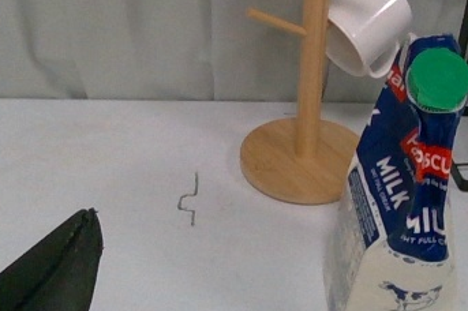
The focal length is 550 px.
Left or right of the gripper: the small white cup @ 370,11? Right, no doubt.
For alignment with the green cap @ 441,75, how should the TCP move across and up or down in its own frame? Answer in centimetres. The gripper should go 7.9 cm right and 5.4 cm down.
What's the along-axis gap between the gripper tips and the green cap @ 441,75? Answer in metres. 0.161 m.
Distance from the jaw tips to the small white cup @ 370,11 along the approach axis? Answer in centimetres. Approx. 35.9 cm.
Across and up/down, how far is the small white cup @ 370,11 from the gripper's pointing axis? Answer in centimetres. Go 8.2 cm right and 9.6 cm down.
